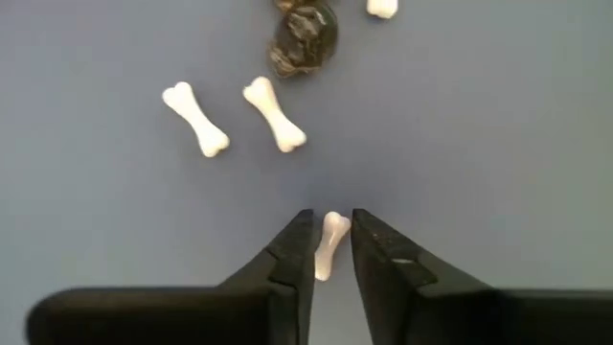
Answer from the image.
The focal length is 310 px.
To line up with the dark grey trinket @ x=304, y=38, the gripper must shift left.
In the eye-in-hand camera, the up/down gap between the gripper's aim and the dark grey trinket @ x=304, y=38 is 6.0 cm up.
